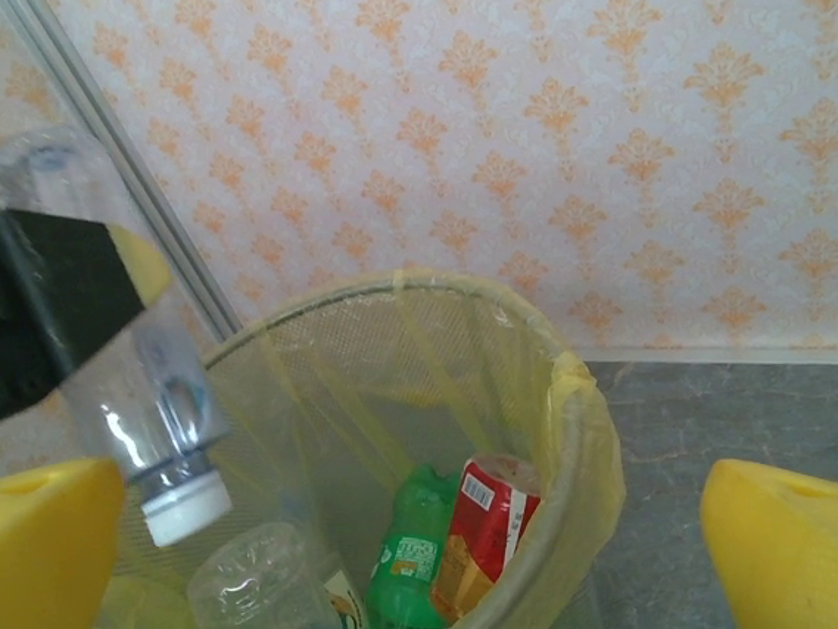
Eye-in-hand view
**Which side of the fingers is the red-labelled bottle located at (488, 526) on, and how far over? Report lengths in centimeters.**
That's 4 cm right.

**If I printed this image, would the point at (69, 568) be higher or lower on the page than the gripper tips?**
The point at (69, 568) is lower in the image.

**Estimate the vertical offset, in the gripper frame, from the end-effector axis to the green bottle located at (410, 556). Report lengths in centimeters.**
It's 27 cm down.

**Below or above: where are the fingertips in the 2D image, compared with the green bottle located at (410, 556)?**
The fingertips appear above the green bottle located at (410, 556) in the 2D image.

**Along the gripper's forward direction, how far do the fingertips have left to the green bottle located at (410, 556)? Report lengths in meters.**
About 0.19 m.

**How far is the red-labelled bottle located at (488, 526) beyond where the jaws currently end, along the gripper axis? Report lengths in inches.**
I'd say 6 in.

